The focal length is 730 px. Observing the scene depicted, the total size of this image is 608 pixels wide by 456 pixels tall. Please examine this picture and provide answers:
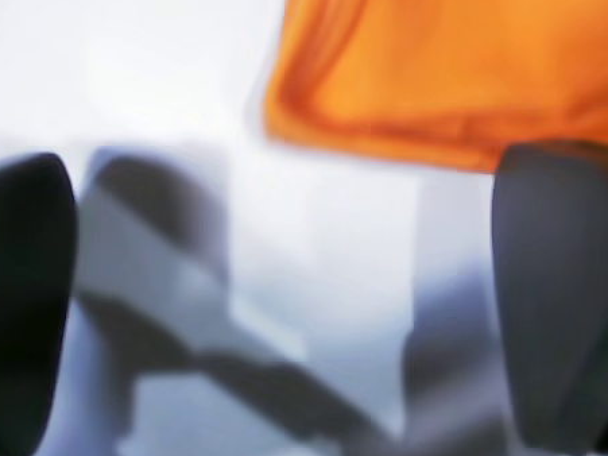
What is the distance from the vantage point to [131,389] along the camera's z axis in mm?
124

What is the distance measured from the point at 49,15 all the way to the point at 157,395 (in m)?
0.07

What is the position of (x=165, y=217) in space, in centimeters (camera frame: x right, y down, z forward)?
(-2.3, -0.2, 12.2)

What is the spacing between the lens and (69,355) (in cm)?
12.1

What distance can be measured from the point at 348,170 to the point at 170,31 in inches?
1.48

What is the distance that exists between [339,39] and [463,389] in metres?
0.07

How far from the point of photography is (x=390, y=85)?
0.13m

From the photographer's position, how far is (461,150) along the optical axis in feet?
0.43

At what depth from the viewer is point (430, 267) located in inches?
5.23

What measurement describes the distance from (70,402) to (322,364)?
0.04 m

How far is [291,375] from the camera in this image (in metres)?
0.13

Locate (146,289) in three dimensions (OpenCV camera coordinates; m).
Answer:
(-0.026, 0.010, 0.123)

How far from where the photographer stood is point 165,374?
12.5 centimetres

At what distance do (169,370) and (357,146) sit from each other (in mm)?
50

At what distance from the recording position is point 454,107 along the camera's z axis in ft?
0.43

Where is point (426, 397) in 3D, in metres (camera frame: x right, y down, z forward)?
(0.023, 0.032, 0.135)

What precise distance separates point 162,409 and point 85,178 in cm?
4.1

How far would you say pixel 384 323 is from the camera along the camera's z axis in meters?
0.13
